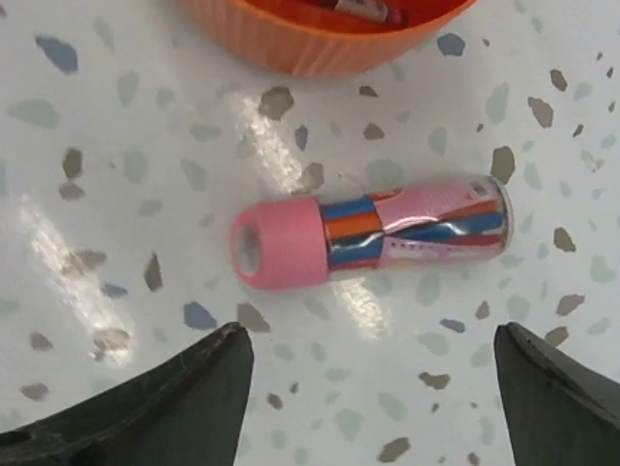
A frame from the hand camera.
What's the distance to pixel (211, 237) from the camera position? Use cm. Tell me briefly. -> Somewhere near 29cm.
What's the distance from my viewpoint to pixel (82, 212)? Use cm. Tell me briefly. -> Roughly 28cm from the viewpoint.
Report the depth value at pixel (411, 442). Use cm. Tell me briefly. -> About 32cm from the camera.
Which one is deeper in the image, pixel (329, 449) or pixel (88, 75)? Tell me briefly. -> Looks like pixel (329, 449).
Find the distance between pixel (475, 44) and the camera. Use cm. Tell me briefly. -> Somewhere near 30cm.
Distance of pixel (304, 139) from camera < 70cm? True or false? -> true
